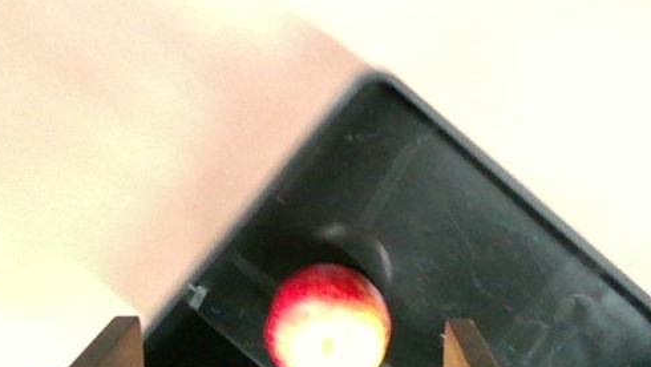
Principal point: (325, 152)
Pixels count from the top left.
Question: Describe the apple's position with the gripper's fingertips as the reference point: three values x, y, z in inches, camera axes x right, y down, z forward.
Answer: (0.4, 1.5, 5.1)

